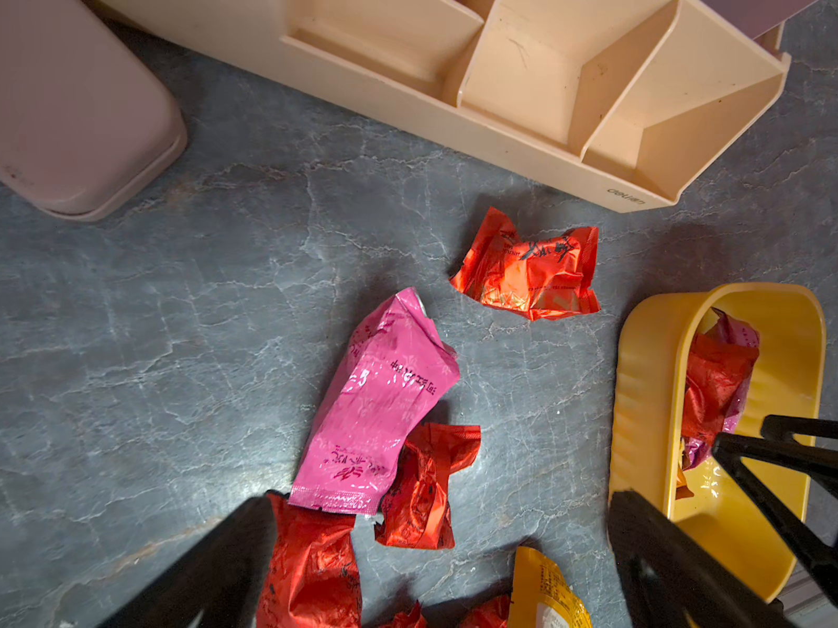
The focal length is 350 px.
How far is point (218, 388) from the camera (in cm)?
19.3
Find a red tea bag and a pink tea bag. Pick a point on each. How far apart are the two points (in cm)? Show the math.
Red tea bag: pixel (441, 448), depth ≈ 21.3 cm
Pink tea bag: pixel (399, 369), depth ≈ 17.7 cm
Difference in the image plane ≈ 5.4 cm
Depth difference = 21.3 − 17.7 = 3.6 cm
Total distance = √(difference in the image plane² + depth difference²) = √(5.4² + 3.6²) = 6.5 cm
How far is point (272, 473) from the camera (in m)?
0.207
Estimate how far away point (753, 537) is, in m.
0.318
